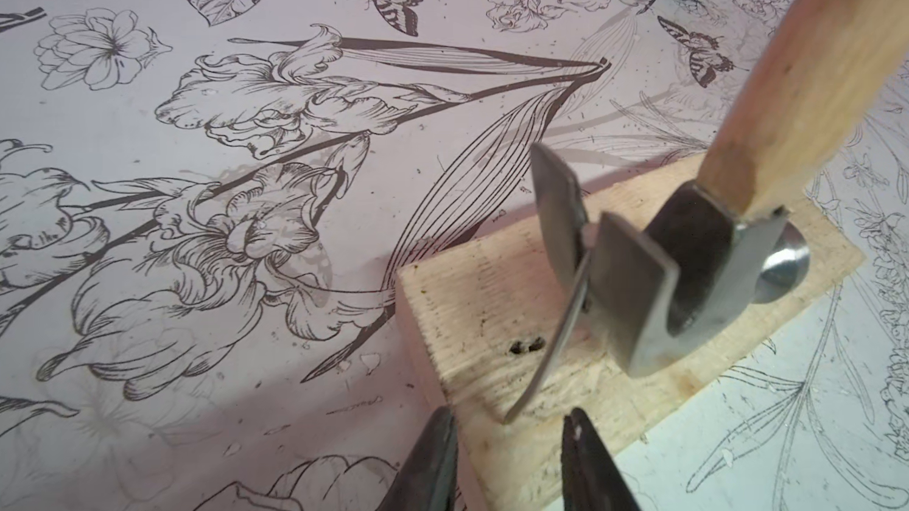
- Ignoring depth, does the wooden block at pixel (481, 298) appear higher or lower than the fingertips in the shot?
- Higher.
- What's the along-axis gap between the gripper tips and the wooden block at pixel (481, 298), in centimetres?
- Roughly 5.0cm.
